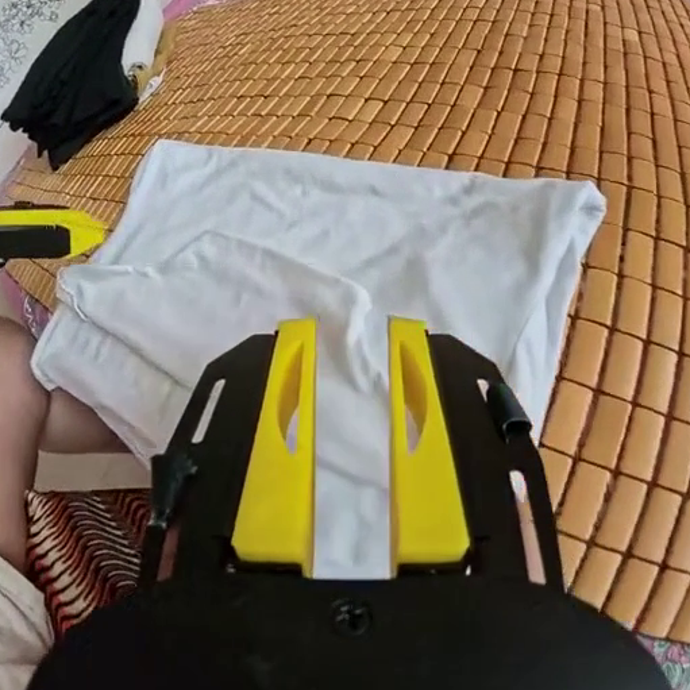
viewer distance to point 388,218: 289 millimeters
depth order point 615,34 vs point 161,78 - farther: point 161,78
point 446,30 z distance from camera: 401 millimeters
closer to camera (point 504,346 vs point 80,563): point 504,346
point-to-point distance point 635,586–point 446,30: 630 millimeters
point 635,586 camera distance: 158 millimeters
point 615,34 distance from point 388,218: 444 millimeters
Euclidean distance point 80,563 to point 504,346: 455 millimeters
